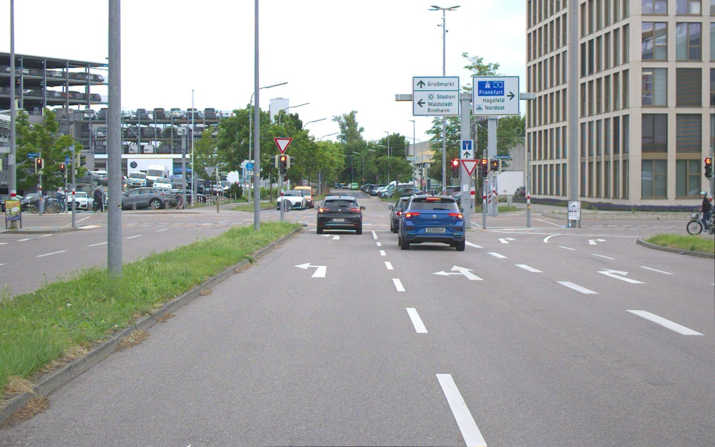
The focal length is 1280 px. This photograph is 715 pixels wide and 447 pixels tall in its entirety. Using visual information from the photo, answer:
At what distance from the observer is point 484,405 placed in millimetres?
9144

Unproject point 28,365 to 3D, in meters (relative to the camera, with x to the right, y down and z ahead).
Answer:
(-2.32, 1.03, 9.06)

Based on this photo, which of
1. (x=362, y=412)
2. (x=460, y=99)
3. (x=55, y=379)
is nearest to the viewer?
(x=362, y=412)

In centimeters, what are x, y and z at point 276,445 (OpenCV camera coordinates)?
(-48, 137, 776)

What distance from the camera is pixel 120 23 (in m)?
17.2

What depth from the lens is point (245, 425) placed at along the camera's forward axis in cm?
836

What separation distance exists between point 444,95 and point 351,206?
1099 centimetres

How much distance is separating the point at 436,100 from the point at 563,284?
3469cm

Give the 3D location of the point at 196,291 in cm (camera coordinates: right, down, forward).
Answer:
(-216, 98, 1741)

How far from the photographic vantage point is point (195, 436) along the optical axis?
315 inches

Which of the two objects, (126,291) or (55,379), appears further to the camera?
(126,291)

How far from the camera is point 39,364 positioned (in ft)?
30.9

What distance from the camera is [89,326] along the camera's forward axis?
12493 millimetres

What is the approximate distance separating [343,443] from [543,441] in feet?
4.15

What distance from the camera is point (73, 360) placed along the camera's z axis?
1038 centimetres

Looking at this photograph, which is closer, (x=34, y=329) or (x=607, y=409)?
(x=607, y=409)

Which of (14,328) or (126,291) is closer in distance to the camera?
(14,328)

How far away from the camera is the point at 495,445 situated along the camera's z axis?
779cm

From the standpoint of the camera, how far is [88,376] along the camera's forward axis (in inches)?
403

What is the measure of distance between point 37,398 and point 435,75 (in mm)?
48714

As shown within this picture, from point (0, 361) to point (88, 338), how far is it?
235 centimetres

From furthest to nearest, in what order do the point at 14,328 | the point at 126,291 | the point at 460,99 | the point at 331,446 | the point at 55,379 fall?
the point at 460,99 > the point at 126,291 > the point at 14,328 > the point at 55,379 > the point at 331,446

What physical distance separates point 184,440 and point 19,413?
1.27m
